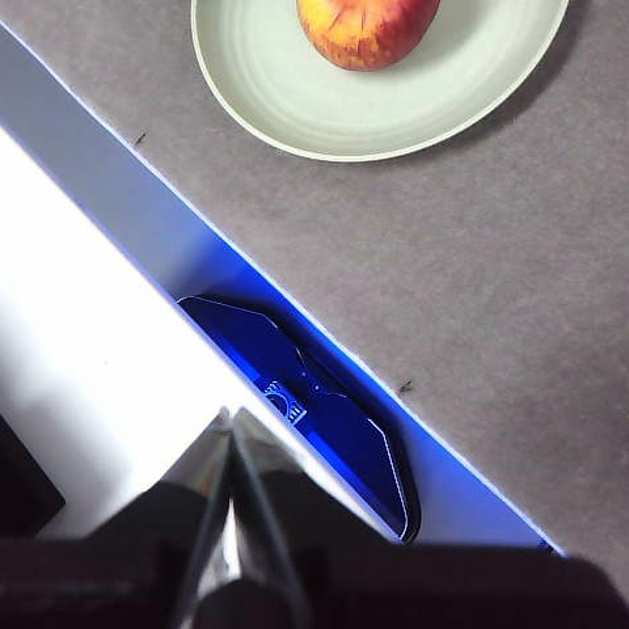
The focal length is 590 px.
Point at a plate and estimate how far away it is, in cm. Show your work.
Pixel: (317, 110)
Edges: (207, 81), (522, 81)
Span in pixels = 522 - 207 = 315 px
Actual span: about 16.6 cm
Depth = focal length * actual span / span in pixels = 590 * 16.6 / 315 = 31.1 cm
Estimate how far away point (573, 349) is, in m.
0.29
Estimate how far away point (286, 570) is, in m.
0.08
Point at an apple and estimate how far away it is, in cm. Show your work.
Pixel: (358, 33)
Edges: (307, 35), (423, 35)
Span in pixels = 423 - 307 = 116 px
Actual span: about 5.9 cm
Depth = focal length * actual span / span in pixels = 590 * 5.9 / 116 = 30.0 cm
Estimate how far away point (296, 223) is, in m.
0.34
